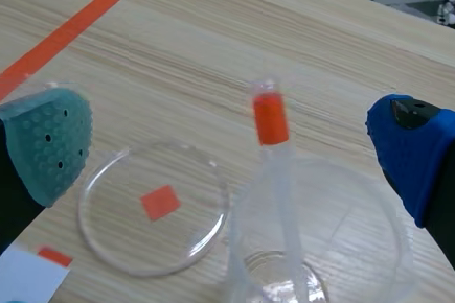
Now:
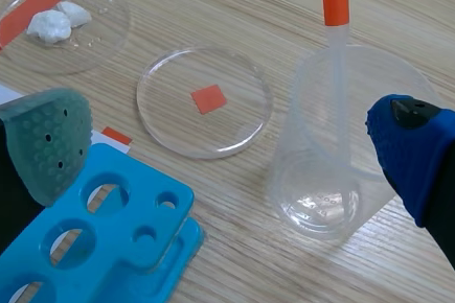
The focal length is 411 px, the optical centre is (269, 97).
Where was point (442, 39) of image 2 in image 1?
hidden
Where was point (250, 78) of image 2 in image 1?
[206, 174]
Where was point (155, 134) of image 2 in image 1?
[99, 250]
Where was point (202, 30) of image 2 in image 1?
[155, 123]
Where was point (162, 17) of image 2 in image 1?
[112, 110]
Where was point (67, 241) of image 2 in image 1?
out of view
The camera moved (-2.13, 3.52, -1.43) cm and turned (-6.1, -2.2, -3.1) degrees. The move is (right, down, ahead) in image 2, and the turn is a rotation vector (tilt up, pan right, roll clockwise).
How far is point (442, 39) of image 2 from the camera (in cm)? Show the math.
Same point in image 1: hidden, so can't triangulate
Depth by eye ≈ 37.9 cm
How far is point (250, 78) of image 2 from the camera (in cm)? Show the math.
Same point in image 1: (206, 174)
Lens distortion: small
Corrected for the turn = (206, 174) rotated by (6.1, 2.2, 3.1) degrees = (220, 126)
Disparity in y = 126 − 78 = 48 px
Pixels from centre = 126 − 97 = 29 px
Depth = (focal length × move down − pixels from centre × move ahead) ÷ disparity = (411 × 3.52 − 29 × (-1.43)) ÷ 48 = (1446.72 − (-41.47)) ÷ 48 = 1488.19 ÷ 48 = 31.0 cm
